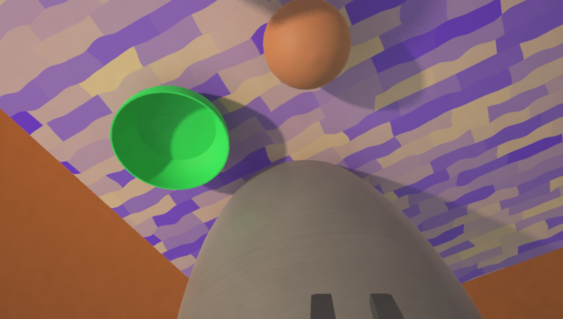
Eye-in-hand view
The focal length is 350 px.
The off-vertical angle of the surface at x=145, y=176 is 4 deg.
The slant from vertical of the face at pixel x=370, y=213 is 8 deg.
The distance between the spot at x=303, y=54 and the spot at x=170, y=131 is 13.2 cm.
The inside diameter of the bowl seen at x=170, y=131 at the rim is 8.2 cm.
